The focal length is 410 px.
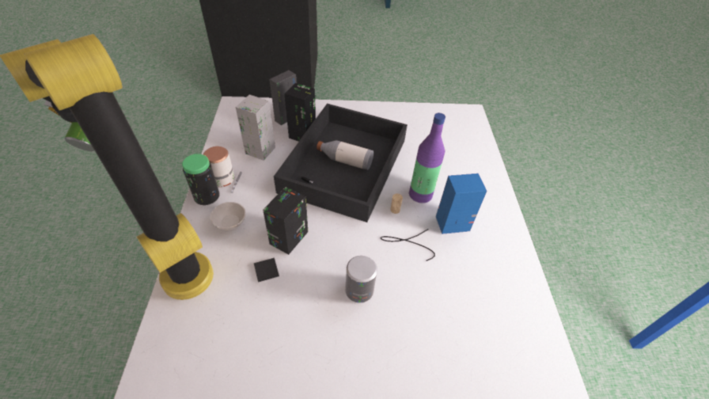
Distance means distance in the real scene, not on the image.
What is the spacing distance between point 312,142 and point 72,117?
685mm

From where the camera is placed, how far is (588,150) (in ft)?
8.362

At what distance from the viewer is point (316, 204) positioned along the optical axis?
1.224 metres

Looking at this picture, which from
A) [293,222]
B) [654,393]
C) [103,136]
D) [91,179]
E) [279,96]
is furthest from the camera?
[91,179]

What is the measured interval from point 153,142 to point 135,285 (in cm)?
97.7

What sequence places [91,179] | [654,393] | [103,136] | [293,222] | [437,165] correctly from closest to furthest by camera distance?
[103,136], [293,222], [437,165], [654,393], [91,179]

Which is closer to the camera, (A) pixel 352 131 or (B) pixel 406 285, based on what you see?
(B) pixel 406 285

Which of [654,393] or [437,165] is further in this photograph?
[654,393]

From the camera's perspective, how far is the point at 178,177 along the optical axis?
7.360ft

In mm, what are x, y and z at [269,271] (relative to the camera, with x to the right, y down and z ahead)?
(-222, 189, 1063)

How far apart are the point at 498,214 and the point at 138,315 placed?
149.1 cm

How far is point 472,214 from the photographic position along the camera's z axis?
3.708 ft

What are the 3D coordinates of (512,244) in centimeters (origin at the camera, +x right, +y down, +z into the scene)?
(45.3, 12.8, 116.8)

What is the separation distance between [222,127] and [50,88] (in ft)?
2.710

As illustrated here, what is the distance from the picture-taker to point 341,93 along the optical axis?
2843mm

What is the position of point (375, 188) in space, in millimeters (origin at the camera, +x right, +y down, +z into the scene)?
(61, -34, 1188)

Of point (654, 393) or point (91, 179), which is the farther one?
point (91, 179)

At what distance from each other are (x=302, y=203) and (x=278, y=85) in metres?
0.512

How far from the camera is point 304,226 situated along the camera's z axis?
1123 millimetres

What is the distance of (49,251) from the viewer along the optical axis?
1.896m

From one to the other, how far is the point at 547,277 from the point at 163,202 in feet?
5.677

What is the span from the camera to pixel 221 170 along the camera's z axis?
1.212m

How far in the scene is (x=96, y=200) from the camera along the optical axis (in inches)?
83.07
